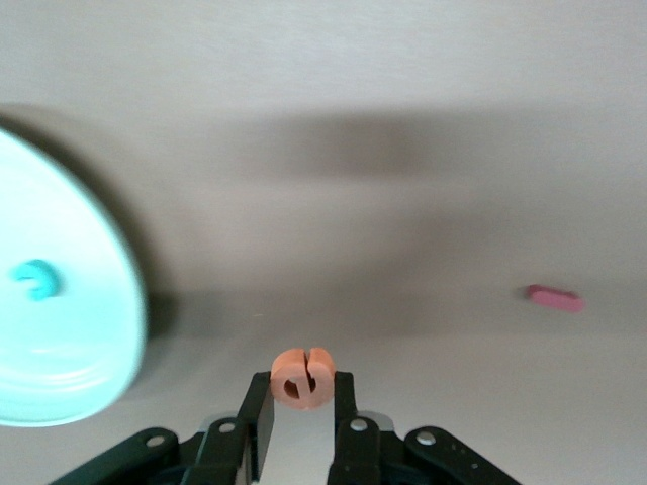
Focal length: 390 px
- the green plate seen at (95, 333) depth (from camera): 24.5 centimeters
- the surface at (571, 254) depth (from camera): 20.8 centimeters
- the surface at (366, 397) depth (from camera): 25.5 centimeters
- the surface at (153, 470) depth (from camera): 10.1 centimeters
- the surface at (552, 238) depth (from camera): 20.6 centimeters
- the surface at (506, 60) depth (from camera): 17.5 centimeters
